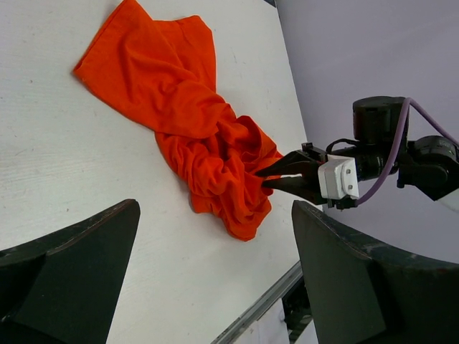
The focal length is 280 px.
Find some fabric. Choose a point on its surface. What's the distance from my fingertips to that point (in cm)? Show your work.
Where the fingertips would meet: at (214, 206), depth: about 14.9 cm
Fabric: at (150, 68), depth: about 39.6 cm
Ahead = object depth - fingertip depth = 39.6 - 14.9 = 24.7 cm
Right of the fingertips: about -9.8 cm
Down from the fingertips: about -16.7 cm
Total distance = sqrt(ahead^2 + right^2 + down^2) = sqrt(24.7^2 + (-9.8)^2 + (-16.7)^2) = 31.4 cm
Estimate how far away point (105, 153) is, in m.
0.338
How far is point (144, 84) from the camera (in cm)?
39.0
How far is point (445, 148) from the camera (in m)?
0.367
